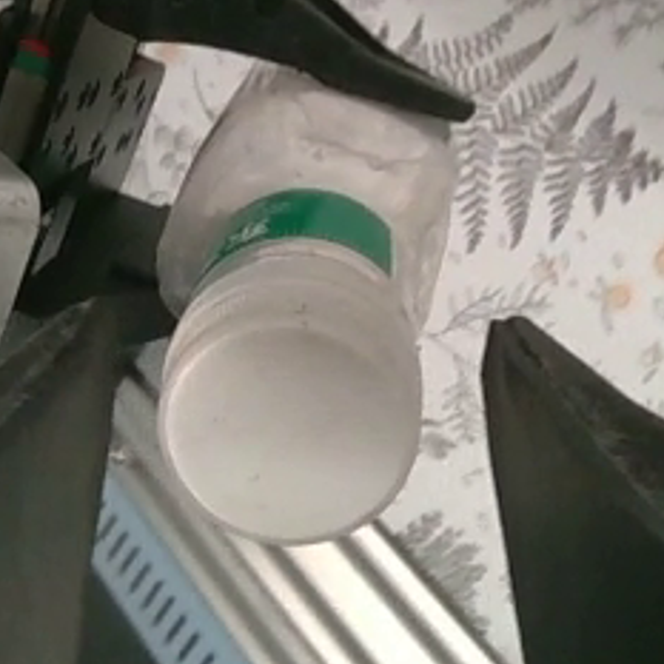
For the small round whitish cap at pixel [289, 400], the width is 1.5 inches.
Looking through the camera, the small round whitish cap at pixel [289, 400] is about 6.4 inches away.
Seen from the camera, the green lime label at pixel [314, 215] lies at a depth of 8.0 inches.
